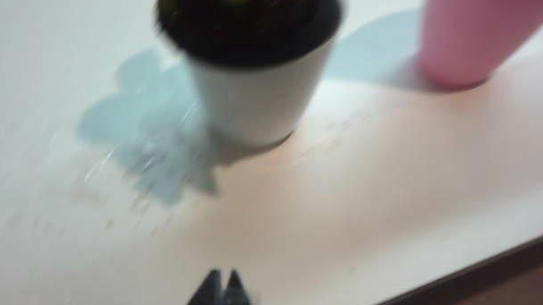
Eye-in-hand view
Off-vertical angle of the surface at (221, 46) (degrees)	85
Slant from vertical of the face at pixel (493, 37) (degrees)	13
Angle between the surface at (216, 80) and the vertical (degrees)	13
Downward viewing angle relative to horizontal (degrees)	57
